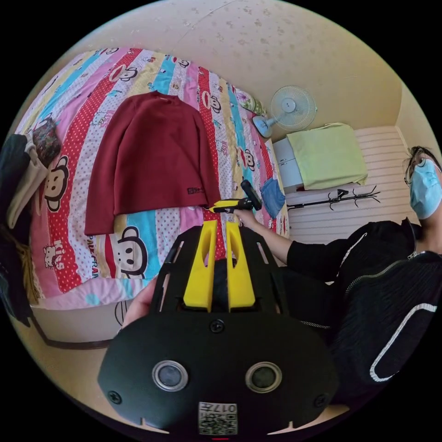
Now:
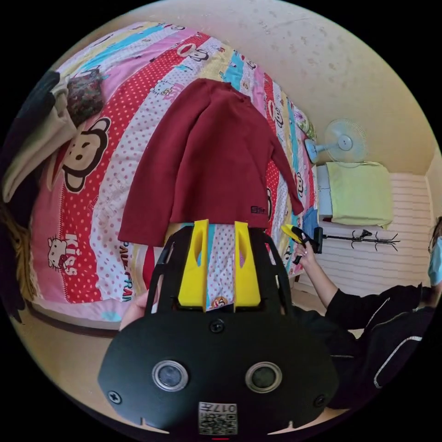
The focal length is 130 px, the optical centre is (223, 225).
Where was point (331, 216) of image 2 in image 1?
[302, 185]
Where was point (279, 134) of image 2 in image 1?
[216, 120]
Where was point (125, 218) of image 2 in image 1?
[86, 219]
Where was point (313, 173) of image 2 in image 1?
[268, 146]
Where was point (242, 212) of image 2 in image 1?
[180, 196]
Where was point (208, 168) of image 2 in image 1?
[138, 168]
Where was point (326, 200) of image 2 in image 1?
[294, 170]
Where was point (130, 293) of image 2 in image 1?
[97, 270]
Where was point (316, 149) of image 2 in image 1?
[267, 124]
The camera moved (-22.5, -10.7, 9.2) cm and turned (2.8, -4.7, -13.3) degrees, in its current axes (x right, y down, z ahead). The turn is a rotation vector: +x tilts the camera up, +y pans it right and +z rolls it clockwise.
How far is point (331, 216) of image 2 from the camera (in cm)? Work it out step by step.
Match in image 1: (302, 185)
Lens distortion: too large to triangulate
Estimated depth ≈ 202.3 cm
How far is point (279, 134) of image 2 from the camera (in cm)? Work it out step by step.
Match in image 1: (216, 120)
Lens distortion: too large to triangulate
Estimated depth ≈ 81.4 cm
